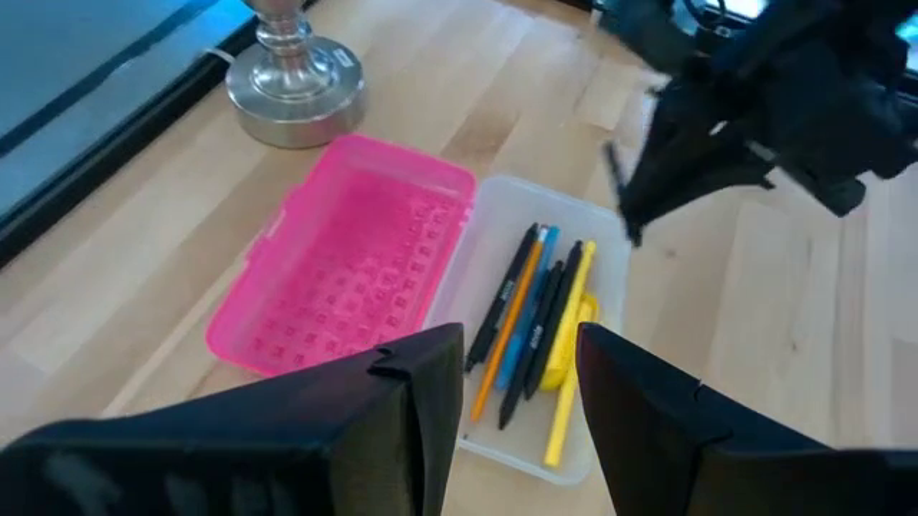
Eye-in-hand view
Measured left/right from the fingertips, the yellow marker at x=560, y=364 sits 6 centimetres right.
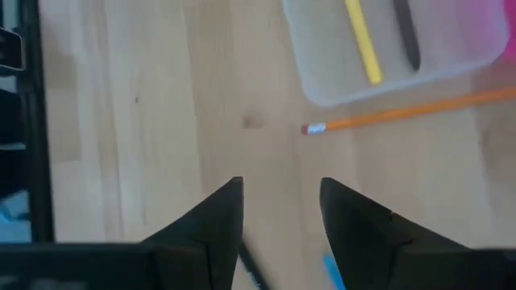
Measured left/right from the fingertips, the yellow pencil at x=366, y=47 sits 8 centimetres right.
